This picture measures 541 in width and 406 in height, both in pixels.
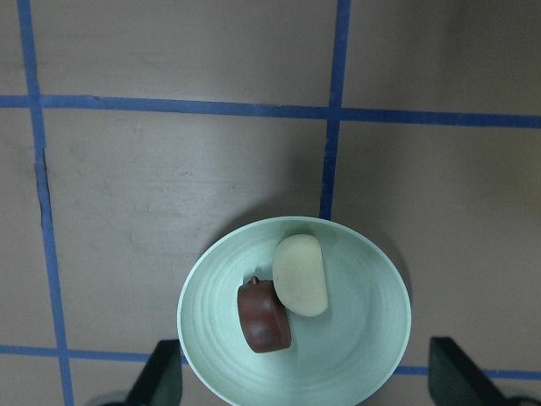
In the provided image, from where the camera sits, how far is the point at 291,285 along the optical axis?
1.011 ft

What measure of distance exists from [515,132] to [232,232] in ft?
0.756

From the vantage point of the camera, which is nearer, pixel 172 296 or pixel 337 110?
pixel 337 110

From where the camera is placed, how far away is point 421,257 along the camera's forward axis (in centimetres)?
34.4

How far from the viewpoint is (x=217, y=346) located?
1.207 feet

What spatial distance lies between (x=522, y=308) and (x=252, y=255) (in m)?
0.242

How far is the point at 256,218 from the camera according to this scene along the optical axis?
33.8 centimetres

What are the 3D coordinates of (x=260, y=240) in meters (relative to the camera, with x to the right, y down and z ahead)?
(-0.008, 0.031, 0.338)

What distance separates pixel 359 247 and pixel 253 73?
0.160 metres

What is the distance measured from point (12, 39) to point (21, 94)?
3.9 centimetres

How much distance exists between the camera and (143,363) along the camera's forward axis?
0.385m

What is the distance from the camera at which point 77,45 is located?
30.1cm

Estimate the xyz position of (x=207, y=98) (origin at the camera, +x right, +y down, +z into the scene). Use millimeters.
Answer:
(-48, -80, 309)

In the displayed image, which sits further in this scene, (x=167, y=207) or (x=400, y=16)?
(x=167, y=207)

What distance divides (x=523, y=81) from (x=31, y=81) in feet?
1.216

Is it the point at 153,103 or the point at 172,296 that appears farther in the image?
the point at 172,296

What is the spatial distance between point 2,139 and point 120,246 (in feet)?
0.413

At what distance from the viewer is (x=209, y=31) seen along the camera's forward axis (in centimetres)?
29.5

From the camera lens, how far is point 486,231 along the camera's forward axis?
335 mm

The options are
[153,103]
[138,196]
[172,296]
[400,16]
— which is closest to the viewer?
[400,16]

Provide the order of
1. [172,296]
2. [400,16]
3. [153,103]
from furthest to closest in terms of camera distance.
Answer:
[172,296]
[153,103]
[400,16]

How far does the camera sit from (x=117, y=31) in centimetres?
29.7

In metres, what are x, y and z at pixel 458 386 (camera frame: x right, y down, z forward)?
(0.057, 0.055, 0.122)
